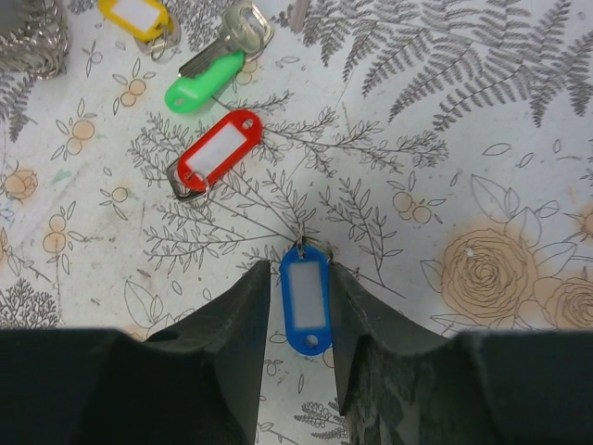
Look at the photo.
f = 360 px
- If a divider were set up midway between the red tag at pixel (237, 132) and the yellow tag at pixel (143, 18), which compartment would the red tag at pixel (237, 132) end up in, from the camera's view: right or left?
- right
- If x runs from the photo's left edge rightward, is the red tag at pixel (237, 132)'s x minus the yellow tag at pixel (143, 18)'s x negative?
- no
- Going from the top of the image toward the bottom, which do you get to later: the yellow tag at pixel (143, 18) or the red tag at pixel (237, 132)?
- the red tag
